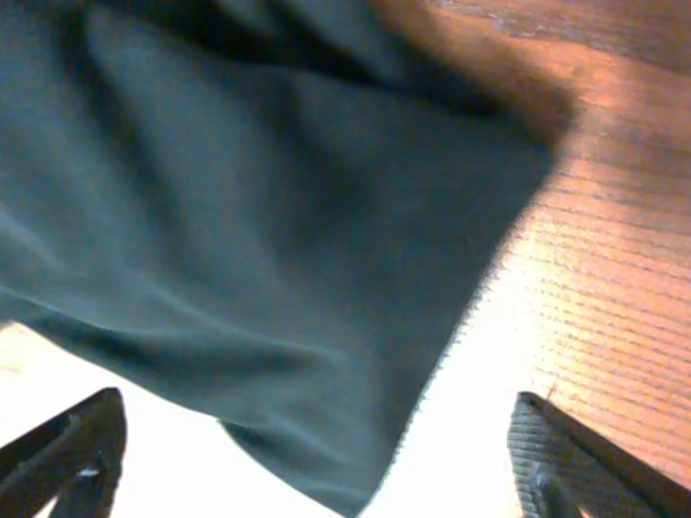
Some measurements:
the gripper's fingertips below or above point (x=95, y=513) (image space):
Above.
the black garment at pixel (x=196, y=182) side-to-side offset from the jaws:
Left by 4 centimeters.
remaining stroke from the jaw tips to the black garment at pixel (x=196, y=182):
8 centimeters.
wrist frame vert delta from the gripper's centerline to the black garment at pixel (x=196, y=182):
Up by 3 centimeters.
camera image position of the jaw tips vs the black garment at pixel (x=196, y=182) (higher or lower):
Lower.
